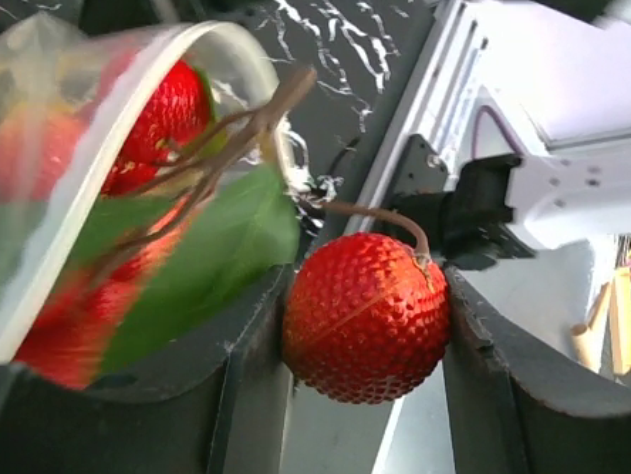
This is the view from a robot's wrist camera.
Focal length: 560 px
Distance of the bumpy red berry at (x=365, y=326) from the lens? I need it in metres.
0.11 metres.
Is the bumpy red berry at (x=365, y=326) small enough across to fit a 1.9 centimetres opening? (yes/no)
No.
